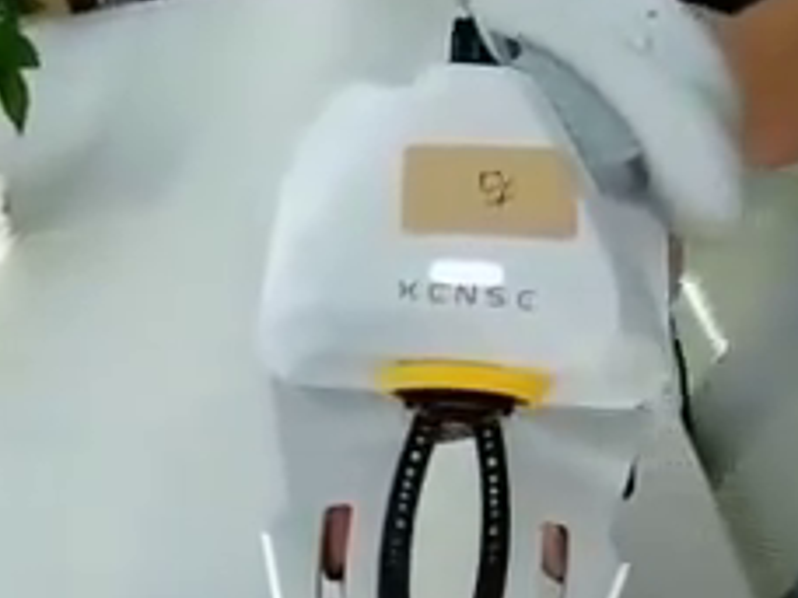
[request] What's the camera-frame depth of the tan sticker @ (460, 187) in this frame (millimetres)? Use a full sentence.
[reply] The tan sticker @ (460, 187) is at a depth of 104 millimetres.
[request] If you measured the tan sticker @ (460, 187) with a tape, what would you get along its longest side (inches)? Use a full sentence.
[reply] The real-world length of the tan sticker @ (460, 187) comes to approximately 1.0 inches.
